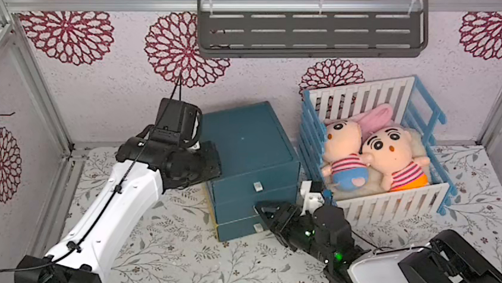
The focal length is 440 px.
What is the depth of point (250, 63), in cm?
110.3
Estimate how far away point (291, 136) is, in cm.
125.3
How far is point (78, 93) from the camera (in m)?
1.145
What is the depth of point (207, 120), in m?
0.985
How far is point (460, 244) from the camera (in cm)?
58.8
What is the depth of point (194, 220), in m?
1.086
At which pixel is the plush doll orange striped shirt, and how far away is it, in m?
(389, 151), 1.022 m
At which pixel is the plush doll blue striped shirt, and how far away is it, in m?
(351, 174), 1.031 m
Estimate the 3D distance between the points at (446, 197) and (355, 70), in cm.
38.3
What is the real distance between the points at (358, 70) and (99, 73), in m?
0.650
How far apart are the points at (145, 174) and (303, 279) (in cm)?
50.9
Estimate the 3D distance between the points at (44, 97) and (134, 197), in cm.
71.9
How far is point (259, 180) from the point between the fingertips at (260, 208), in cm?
7.2
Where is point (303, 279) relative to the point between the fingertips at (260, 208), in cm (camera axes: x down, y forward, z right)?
15.7, 1.9, 9.5
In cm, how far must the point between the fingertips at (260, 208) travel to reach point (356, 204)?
22.1
